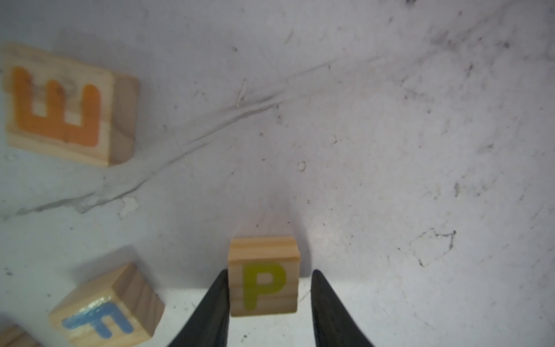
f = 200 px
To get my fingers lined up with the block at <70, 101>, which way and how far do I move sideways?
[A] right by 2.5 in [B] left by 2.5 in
B
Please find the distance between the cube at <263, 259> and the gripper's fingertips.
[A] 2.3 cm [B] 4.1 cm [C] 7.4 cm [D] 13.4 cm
A
